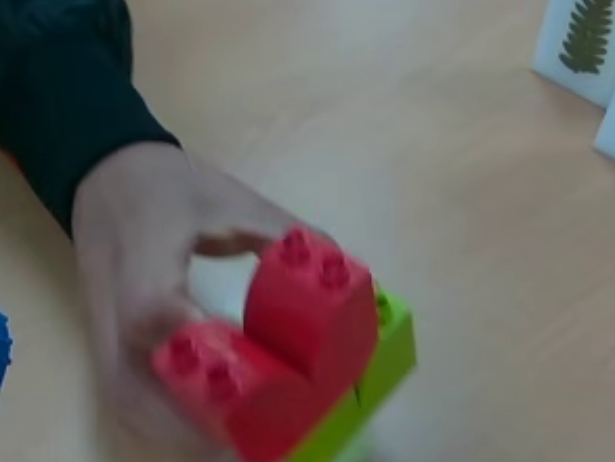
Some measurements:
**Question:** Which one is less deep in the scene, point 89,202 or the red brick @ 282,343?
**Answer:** The red brick @ 282,343 is closest.

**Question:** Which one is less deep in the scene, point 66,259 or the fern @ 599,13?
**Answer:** Point 66,259 is closest.

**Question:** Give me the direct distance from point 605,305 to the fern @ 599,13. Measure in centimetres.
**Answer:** Best guess: 18.0 centimetres.

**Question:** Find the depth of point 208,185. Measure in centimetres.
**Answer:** About 30.8 centimetres.

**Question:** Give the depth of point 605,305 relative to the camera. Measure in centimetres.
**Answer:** I'd say 38.3 centimetres.

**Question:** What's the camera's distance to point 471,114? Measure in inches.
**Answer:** Somewhere near 18.7 inches.

